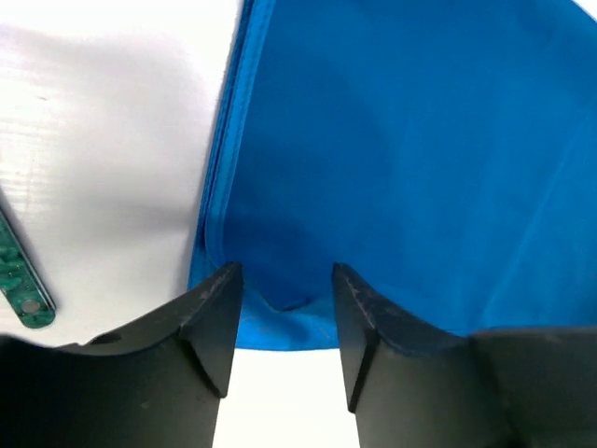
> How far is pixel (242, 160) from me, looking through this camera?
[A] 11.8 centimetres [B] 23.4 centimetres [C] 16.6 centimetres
C
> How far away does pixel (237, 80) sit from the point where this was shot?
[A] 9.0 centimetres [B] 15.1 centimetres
B
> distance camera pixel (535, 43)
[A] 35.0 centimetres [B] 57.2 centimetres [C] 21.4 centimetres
C
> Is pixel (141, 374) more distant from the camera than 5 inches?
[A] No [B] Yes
A
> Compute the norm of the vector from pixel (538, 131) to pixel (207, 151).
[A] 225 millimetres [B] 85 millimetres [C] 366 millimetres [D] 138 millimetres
A
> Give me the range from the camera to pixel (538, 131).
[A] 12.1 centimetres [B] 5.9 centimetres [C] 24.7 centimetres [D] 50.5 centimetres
C
